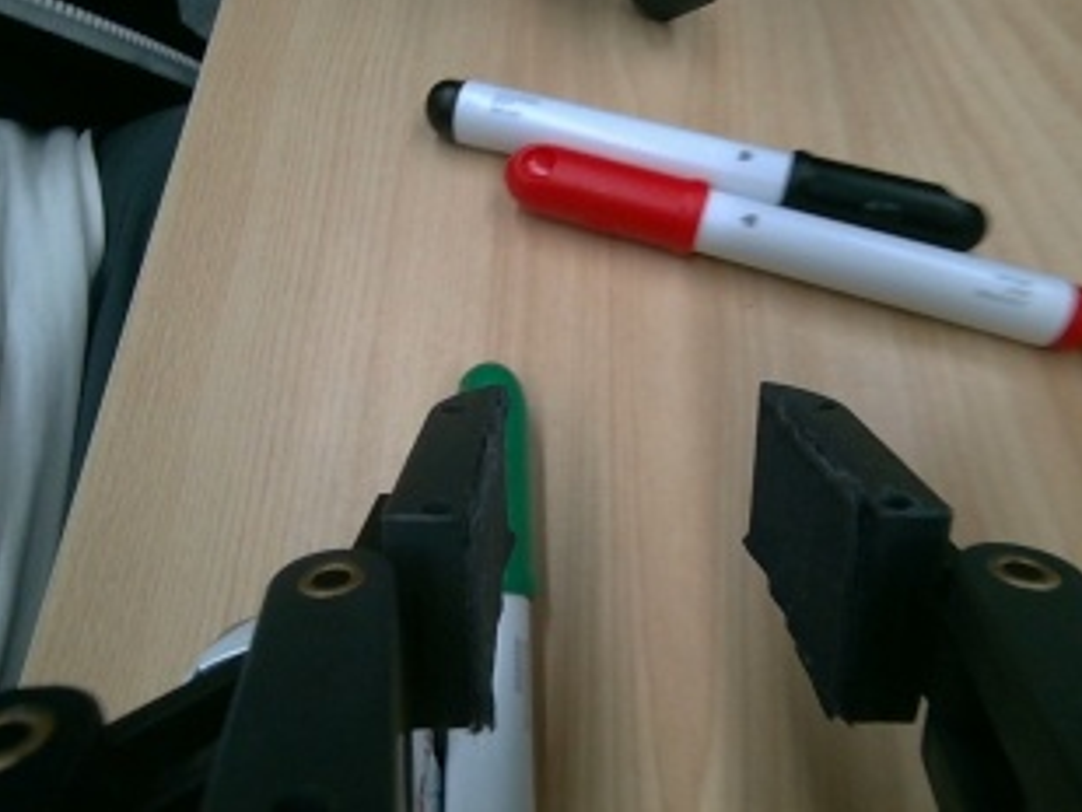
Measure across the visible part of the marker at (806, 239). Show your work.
Actual size ≈ 1.4 cm
Opposite edges: (796, 278), (813, 217)
Size in the image = √((813 − 796)² + (278 − 217)²) = 63 px
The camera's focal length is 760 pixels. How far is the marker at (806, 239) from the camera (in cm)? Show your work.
Distance from the camera = focal length × actual size / size in the image = 760 × 1.4 / 63 = 16.9 cm
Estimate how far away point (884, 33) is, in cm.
21.7
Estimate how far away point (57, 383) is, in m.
0.220
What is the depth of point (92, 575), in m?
0.147
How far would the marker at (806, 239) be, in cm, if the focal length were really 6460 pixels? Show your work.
Distance from the camera = focal length × actual size / size in the image = 6460 × 1.4 / 63 = 143.6 cm
